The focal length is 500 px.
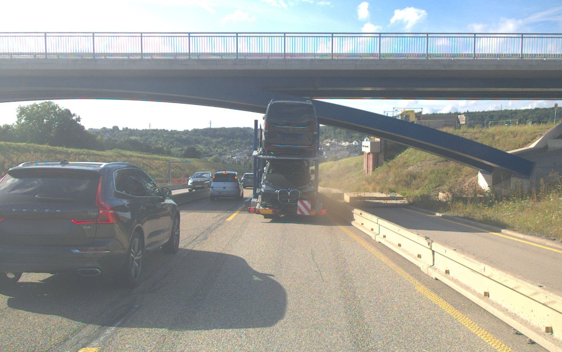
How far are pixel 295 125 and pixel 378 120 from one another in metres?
13.6

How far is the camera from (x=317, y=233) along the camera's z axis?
1306 cm

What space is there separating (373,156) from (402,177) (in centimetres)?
1626

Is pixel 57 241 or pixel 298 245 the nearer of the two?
pixel 57 241

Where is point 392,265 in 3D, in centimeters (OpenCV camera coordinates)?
(189, 144, 846)

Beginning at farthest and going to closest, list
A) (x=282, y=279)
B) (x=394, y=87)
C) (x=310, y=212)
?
(x=394, y=87) → (x=310, y=212) → (x=282, y=279)

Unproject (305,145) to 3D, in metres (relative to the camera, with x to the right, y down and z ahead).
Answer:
(0.81, -0.95, 16.18)

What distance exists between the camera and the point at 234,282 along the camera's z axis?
7075 mm

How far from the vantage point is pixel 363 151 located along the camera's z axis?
64.8m

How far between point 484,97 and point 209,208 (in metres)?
22.5

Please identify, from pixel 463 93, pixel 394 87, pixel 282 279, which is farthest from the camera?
pixel 463 93

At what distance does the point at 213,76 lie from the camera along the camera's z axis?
2812cm

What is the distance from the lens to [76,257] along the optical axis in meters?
5.22

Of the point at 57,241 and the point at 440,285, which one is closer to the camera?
the point at 57,241

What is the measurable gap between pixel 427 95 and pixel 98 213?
31.1 meters

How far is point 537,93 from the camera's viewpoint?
33.6 m

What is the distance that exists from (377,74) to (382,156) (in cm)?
3285

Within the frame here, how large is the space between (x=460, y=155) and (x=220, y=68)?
57.7ft

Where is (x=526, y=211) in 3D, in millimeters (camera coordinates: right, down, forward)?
(7968, 1103, 16157)

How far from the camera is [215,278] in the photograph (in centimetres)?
727

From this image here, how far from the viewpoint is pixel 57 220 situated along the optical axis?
5186 millimetres

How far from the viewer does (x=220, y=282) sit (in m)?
7.10

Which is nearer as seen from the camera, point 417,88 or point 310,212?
point 310,212
